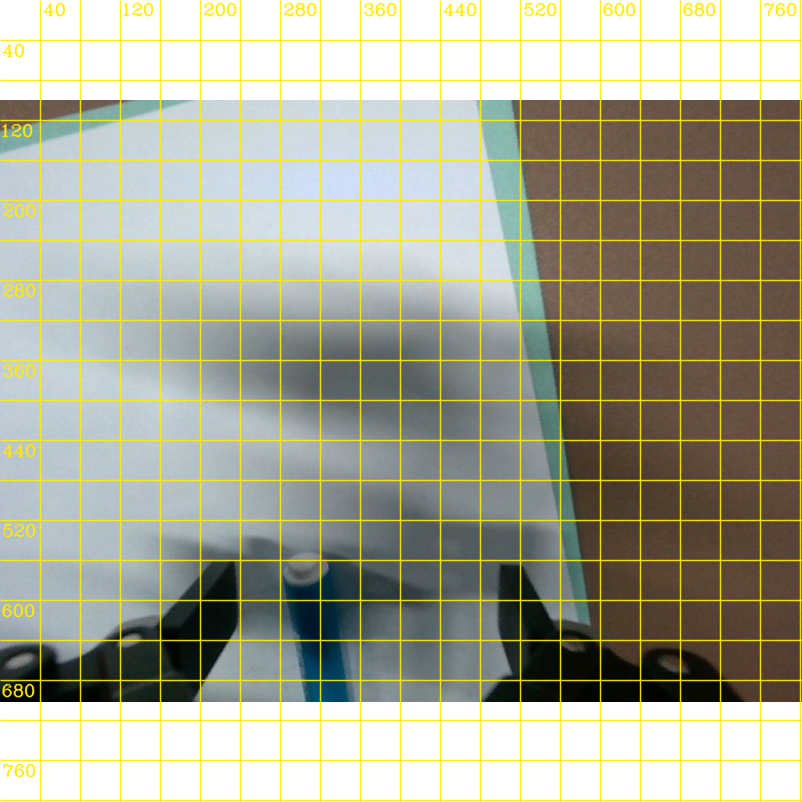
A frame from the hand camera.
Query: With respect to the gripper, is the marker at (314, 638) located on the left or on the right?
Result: Left for the marker at (314, 638).
